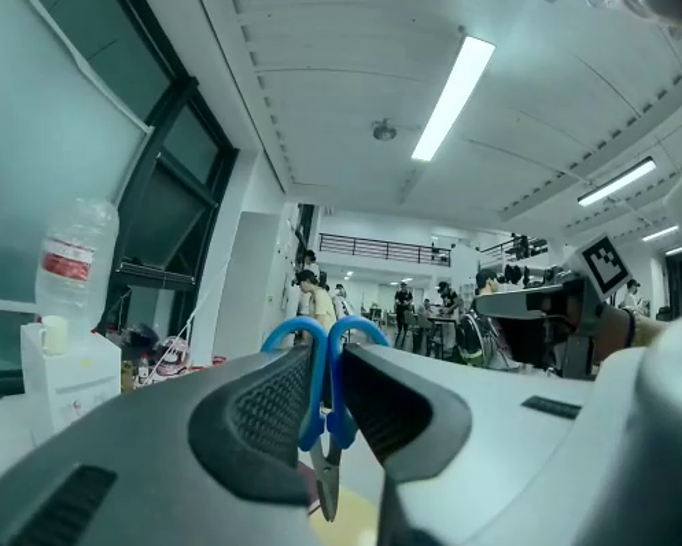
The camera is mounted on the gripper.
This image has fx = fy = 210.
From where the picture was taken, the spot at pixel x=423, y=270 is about 461 cm away.
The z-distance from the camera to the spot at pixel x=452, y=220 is 307 cm.
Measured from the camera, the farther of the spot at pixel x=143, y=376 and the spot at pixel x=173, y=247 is the spot at pixel x=173, y=247.
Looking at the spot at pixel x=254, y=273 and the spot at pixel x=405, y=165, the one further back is the spot at pixel x=405, y=165.
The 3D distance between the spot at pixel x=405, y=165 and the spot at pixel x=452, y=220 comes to 131 cm.
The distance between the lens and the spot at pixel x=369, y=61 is 108 cm.
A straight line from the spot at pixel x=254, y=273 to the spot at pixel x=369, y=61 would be 196 cm long.
